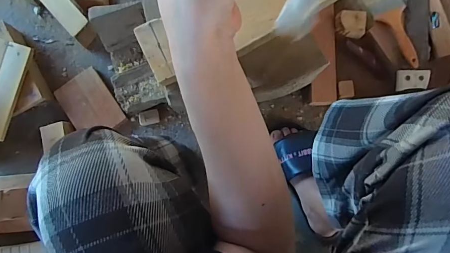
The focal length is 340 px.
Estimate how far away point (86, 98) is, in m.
0.740
